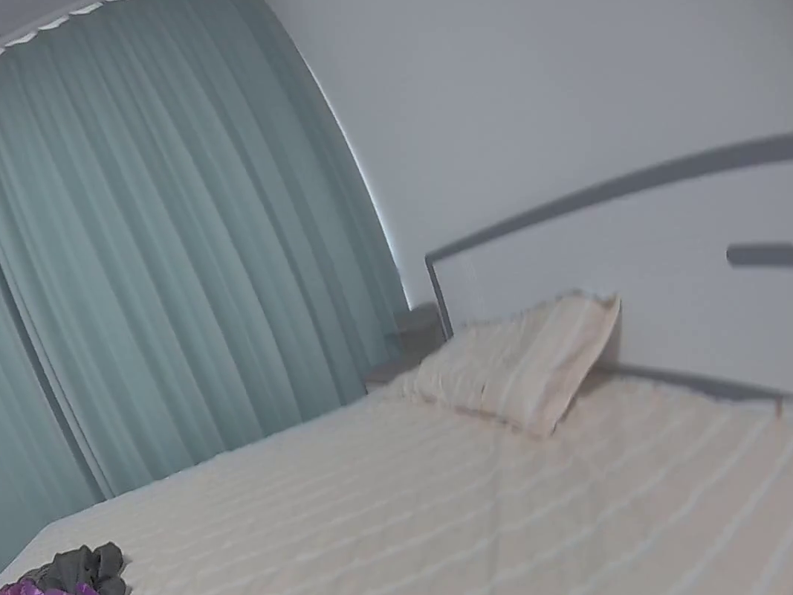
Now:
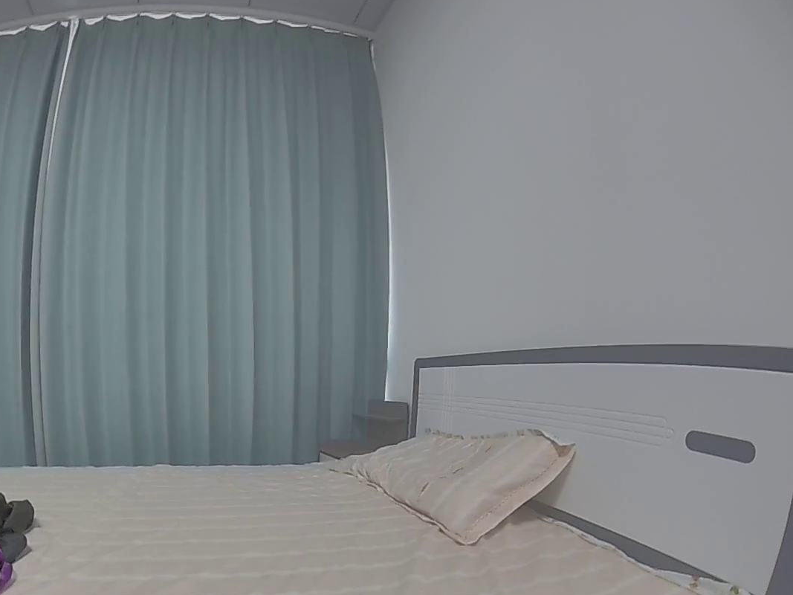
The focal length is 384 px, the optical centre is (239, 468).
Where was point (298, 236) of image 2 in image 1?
[259, 181]
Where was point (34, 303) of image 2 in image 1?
[40, 353]
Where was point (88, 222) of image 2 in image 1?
[55, 257]
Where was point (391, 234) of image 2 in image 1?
[349, 141]
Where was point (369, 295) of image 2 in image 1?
[353, 210]
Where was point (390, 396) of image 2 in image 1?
[413, 303]
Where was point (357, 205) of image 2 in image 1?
[303, 127]
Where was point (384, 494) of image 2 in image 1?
[445, 408]
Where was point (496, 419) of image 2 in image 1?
[528, 290]
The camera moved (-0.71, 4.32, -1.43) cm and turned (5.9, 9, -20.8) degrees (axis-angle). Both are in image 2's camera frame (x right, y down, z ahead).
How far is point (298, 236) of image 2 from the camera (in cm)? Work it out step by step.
Same point in image 1: (259, 181)
Lens distortion: too large to triangulate
Depth by eye: about 168.7 cm
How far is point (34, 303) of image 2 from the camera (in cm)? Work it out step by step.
Same point in image 1: (40, 353)
Lens distortion: too large to triangulate
Depth by eye: about 158.4 cm
